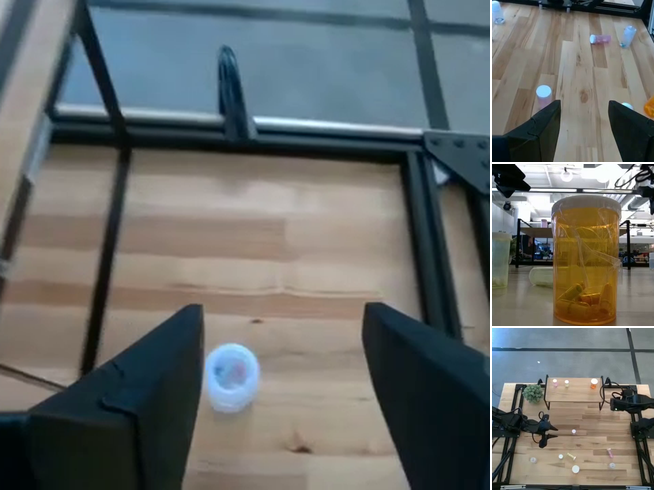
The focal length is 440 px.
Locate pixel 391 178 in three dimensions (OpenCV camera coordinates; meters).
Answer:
(0.129, -0.059, 0.387)

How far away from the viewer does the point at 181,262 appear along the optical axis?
0.34 metres

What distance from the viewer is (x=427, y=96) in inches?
60.90

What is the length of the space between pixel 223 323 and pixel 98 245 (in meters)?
0.12

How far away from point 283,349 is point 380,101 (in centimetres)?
140.7

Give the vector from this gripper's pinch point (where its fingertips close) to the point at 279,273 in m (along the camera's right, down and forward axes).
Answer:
(0.015, 0.003, 0.234)

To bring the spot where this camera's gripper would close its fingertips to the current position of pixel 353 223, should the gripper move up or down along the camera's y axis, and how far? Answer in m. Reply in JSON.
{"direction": "up", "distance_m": 0.036}

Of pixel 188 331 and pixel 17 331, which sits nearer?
pixel 188 331

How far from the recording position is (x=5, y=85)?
0.22 m

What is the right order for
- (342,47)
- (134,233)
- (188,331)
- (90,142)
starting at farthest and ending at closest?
(342,47) > (90,142) > (134,233) > (188,331)

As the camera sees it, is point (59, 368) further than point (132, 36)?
No

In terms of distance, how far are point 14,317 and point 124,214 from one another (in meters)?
0.11

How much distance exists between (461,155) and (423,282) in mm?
126

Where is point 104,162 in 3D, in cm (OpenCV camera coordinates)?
(-12.1, -7.1, 38.0)

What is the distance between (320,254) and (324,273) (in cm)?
1.6

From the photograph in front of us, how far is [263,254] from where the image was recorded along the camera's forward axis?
1.146 ft

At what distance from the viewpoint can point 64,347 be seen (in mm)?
310

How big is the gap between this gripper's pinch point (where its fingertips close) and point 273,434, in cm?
21.3

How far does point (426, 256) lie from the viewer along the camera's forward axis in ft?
1.10

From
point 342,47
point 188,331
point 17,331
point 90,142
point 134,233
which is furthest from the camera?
point 342,47

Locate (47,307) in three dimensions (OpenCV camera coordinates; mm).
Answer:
(-145, 45, 322)

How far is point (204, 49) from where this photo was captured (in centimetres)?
158.8

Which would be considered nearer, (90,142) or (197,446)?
(197,446)

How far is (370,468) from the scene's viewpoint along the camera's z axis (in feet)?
0.94

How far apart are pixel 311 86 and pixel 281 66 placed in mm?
135

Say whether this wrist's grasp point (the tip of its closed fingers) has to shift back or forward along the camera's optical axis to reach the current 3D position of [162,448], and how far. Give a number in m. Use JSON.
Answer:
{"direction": "back", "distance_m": 0.038}

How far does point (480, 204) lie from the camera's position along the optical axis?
35.9 cm
